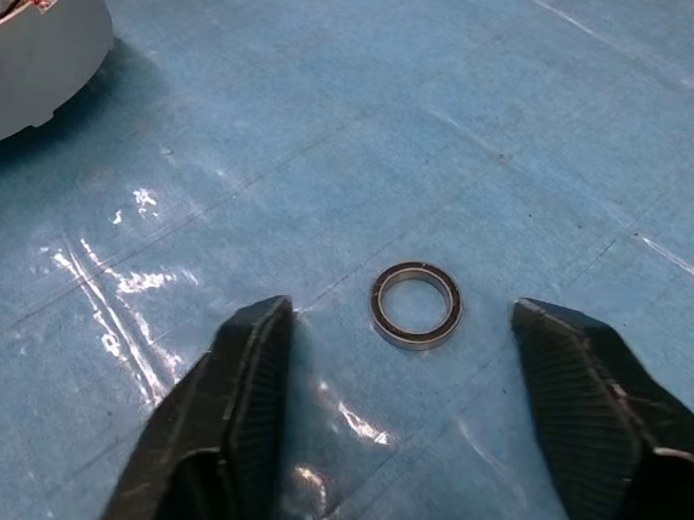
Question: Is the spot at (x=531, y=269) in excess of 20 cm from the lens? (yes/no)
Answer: no

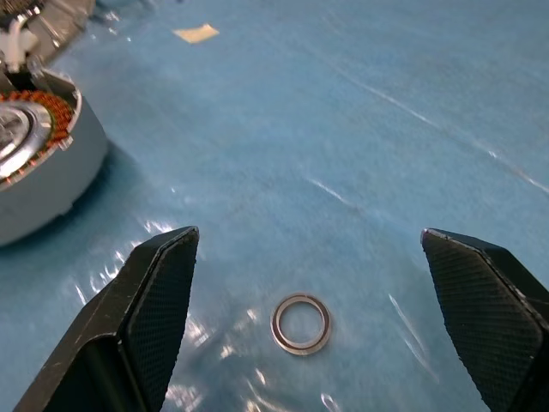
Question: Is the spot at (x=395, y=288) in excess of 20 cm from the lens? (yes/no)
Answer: no

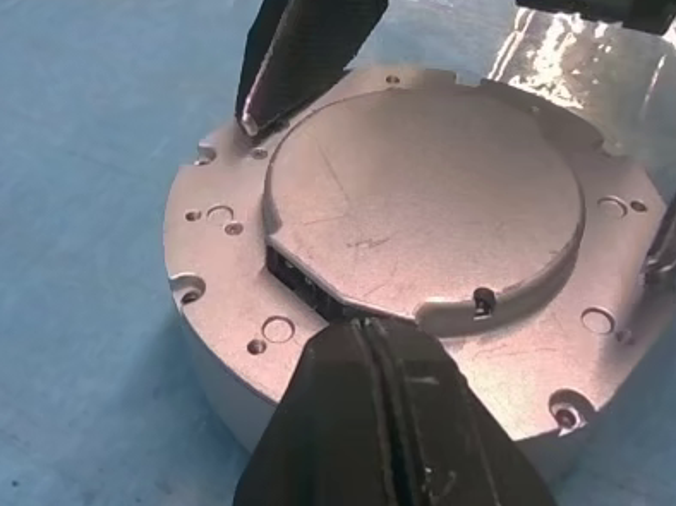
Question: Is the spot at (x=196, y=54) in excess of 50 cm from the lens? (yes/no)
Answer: no

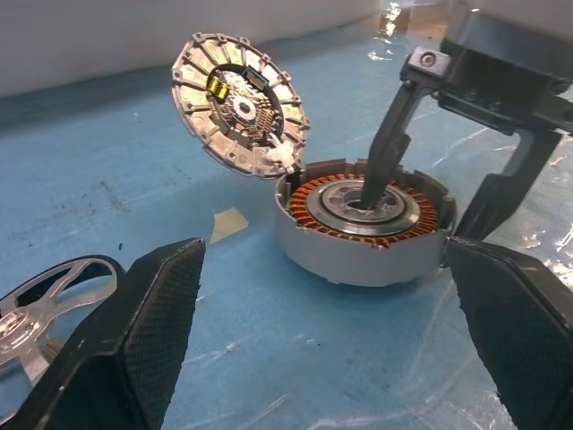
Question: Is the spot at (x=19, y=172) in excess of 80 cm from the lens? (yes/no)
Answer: no

